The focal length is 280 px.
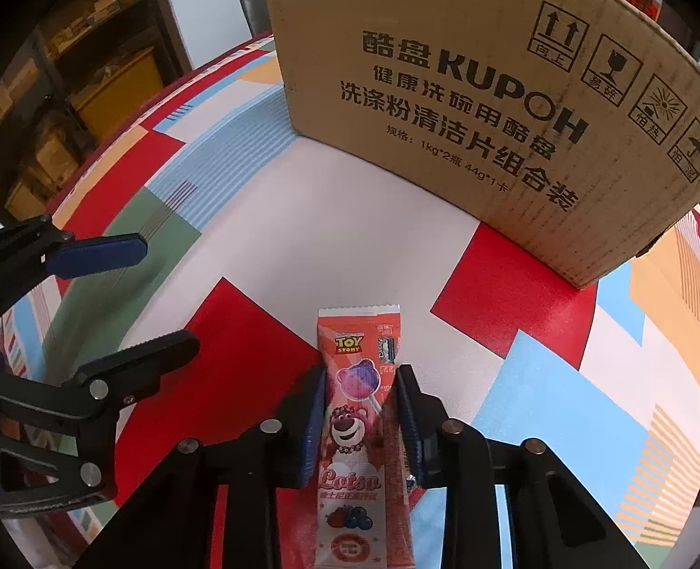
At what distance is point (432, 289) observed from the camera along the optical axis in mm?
141

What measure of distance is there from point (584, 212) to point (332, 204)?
138 mm

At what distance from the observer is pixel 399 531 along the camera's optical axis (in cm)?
6.9

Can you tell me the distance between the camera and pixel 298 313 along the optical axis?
139mm

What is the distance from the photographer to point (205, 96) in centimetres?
24.7

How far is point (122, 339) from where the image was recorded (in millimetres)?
137

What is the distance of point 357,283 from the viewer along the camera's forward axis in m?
0.14

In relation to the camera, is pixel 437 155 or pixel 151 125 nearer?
pixel 437 155

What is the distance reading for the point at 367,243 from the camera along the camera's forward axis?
153 mm

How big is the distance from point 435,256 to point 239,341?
11.3 cm

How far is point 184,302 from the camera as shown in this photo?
0.473 ft

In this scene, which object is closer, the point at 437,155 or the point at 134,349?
the point at 134,349

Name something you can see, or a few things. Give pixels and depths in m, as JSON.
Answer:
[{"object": "table", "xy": [357, 238], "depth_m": 0.154}, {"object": "cardboard box", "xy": [494, 101], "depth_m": 0.086}, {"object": "snack packet", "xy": [357, 422], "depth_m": 0.097}]

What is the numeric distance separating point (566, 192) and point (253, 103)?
0.884 feet

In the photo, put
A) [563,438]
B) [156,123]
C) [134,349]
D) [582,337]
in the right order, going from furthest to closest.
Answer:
[156,123] → [582,337] → [563,438] → [134,349]

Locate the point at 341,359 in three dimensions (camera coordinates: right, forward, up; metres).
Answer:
(-0.004, 0.114, -0.031)

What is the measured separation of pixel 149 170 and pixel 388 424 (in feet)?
0.91

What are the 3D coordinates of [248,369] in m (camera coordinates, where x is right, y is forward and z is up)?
(-0.050, 0.129, -0.041)
